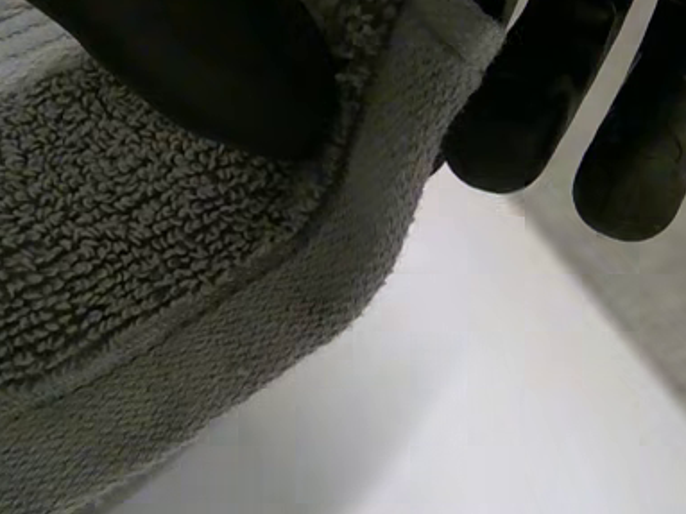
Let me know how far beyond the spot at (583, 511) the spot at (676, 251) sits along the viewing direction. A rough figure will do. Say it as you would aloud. one hundred fifty-nine millimetres
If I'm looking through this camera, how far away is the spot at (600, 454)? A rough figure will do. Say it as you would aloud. four hundred one millimetres
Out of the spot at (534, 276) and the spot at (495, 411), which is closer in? the spot at (495, 411)
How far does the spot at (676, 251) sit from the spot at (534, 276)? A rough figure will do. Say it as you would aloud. one hundred fifteen millimetres
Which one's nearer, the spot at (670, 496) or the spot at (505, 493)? the spot at (505, 493)
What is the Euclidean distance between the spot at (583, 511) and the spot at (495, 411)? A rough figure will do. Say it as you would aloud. seventy millimetres
